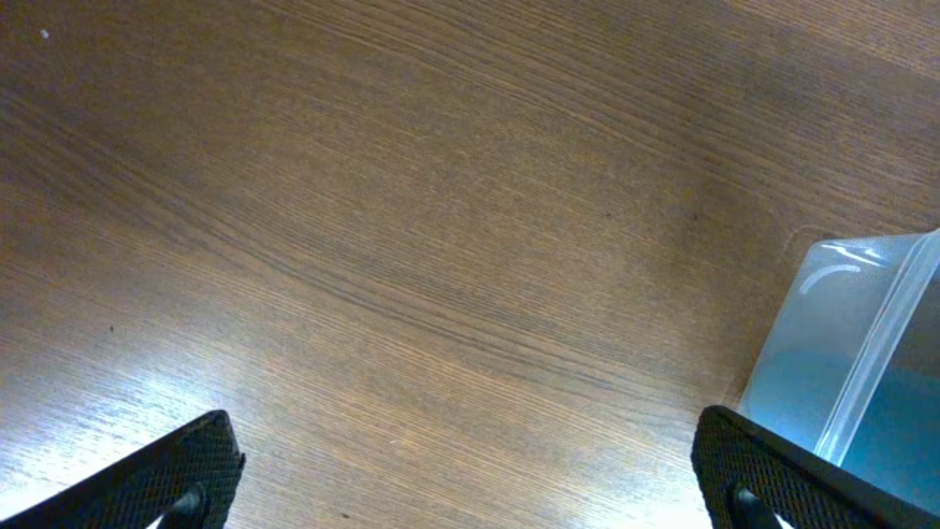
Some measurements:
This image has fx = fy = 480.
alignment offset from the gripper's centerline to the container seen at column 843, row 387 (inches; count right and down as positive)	[6.6, 2.7]
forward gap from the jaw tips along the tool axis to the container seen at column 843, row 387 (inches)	3.7
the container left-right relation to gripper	right
